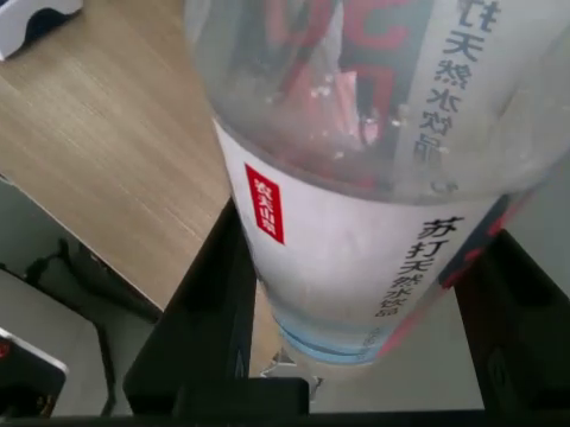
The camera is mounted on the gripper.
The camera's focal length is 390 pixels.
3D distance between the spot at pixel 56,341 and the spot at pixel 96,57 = 0.872 m
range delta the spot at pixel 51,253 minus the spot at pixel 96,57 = 0.554 m
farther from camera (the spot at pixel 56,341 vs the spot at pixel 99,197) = The spot at pixel 56,341
